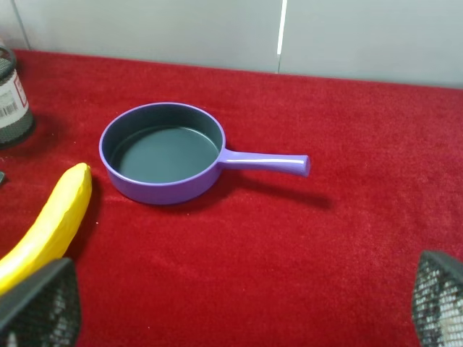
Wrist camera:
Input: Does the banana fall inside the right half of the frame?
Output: no
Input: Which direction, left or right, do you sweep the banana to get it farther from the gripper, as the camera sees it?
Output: left
